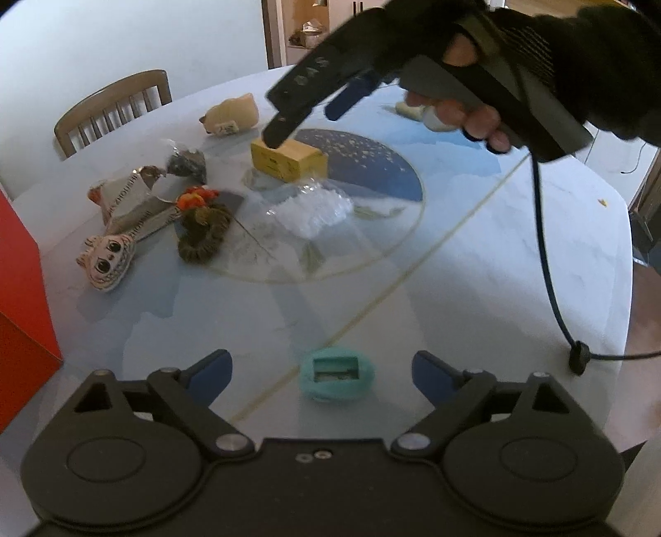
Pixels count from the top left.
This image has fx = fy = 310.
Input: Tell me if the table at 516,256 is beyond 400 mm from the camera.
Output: No
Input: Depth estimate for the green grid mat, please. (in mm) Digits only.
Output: Not in the image
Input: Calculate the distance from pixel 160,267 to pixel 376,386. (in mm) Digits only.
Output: 182
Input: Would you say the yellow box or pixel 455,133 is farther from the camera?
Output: pixel 455,133
